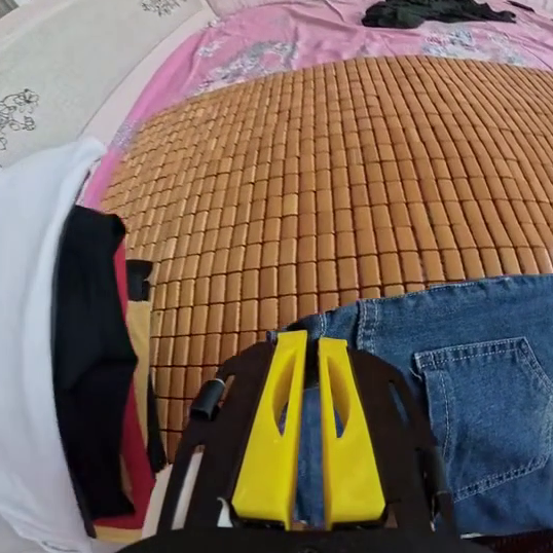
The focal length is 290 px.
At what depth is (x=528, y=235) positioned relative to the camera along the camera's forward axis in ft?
0.962

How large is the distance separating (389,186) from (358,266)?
5.62 inches

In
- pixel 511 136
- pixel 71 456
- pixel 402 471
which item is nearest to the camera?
pixel 402 471

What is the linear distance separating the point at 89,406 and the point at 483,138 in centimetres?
64.9

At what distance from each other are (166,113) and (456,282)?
0.860 metres

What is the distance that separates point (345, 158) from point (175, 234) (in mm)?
307

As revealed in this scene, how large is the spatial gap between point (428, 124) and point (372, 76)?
0.766 feet

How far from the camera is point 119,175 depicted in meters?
0.676

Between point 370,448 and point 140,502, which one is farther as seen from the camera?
point 140,502

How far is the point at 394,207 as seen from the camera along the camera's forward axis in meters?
0.376

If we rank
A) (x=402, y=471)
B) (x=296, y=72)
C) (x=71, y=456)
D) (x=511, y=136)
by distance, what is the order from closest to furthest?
(x=402, y=471) → (x=71, y=456) → (x=511, y=136) → (x=296, y=72)

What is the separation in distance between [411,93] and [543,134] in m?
0.273

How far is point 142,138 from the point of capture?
736mm

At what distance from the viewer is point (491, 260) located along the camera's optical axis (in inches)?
11.59

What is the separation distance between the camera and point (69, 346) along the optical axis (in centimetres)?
19.3

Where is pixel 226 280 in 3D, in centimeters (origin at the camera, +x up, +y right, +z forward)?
(-0.4, -7.1, 41.1)

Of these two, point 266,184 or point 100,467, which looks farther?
point 266,184

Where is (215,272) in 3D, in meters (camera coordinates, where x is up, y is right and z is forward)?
(0.007, -0.088, 0.419)

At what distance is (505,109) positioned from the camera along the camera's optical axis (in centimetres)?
42.2

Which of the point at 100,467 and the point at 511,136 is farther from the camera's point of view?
the point at 511,136

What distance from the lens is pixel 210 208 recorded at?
0.494 metres

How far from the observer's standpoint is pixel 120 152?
745mm

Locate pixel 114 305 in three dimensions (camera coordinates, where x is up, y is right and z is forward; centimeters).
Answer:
(-2.0, -14.1, 23.2)
